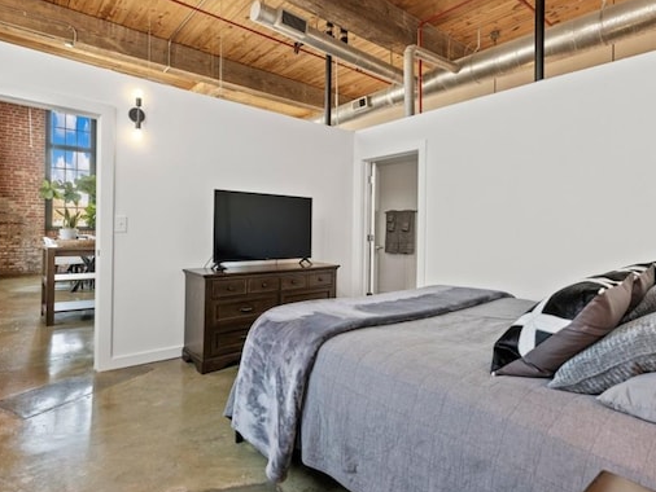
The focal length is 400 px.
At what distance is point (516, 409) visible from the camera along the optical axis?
3.55 feet

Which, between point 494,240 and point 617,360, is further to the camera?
point 494,240

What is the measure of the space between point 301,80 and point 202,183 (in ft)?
9.80

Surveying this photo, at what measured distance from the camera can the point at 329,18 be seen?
128 inches

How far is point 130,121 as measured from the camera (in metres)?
3.18

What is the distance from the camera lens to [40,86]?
9.12 ft

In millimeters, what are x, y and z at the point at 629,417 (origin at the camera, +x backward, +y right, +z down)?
(-979, 716, 406)

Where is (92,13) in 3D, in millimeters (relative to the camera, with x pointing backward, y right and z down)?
(-3961, -2403, -2382)

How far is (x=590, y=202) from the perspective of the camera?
2.81 metres

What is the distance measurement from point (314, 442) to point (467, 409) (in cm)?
68

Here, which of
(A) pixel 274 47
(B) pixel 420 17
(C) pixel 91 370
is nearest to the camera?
(C) pixel 91 370

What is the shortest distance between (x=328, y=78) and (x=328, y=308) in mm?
3450

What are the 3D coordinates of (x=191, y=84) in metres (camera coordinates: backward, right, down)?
(-6.01, -2.10, -2.48)

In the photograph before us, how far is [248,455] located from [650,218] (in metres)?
2.78

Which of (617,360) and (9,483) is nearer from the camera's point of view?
(617,360)

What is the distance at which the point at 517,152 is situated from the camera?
3193 millimetres

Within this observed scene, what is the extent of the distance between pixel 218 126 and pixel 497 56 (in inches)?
110

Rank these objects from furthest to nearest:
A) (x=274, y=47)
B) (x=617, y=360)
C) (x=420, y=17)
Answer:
(x=274, y=47), (x=420, y=17), (x=617, y=360)

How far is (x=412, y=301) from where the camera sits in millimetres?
2334

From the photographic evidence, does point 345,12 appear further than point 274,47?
No

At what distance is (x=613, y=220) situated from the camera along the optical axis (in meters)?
2.71

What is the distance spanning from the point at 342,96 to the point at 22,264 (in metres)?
6.99

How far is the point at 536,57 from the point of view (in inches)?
122
